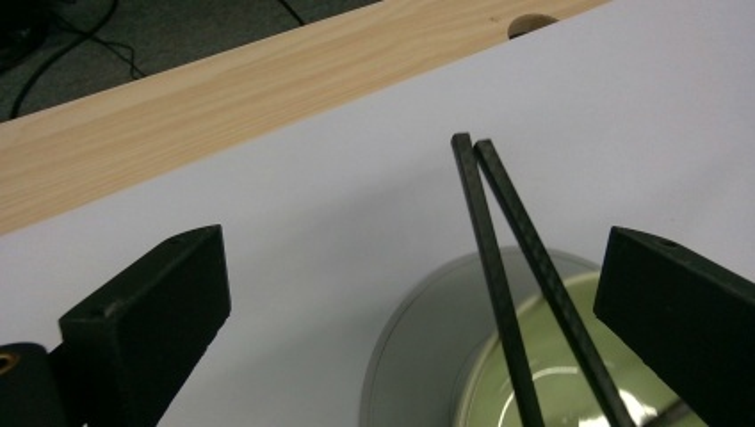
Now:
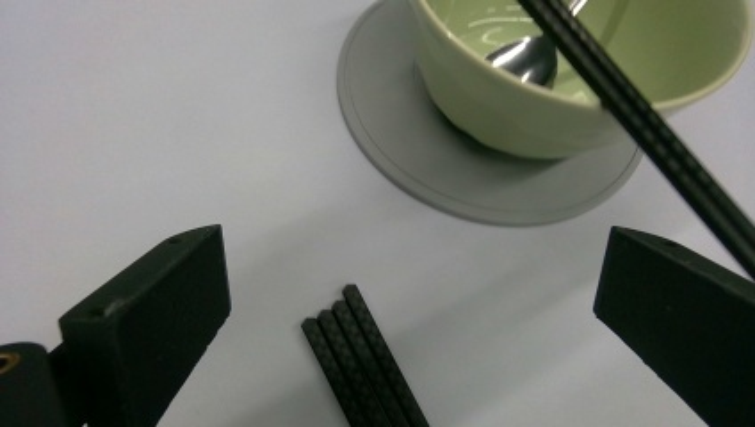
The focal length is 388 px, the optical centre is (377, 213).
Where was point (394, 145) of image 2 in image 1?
out of view
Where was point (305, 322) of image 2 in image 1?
out of view
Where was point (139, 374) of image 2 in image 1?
on the gripper
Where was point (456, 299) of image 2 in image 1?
out of view
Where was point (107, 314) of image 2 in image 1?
on the gripper
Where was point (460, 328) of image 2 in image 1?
out of view
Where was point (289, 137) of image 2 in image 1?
out of view
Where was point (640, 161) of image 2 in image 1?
out of view
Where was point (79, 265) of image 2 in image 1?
out of view
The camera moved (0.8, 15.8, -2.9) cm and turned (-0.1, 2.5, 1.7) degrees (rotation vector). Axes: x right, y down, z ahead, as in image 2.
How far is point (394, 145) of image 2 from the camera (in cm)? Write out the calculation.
Match in image 1: out of view, so can't triangulate
Depth by eye: about 18.0 cm
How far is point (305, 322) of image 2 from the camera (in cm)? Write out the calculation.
Match in image 1: out of view, so can't triangulate
Depth by eye: about 14.6 cm
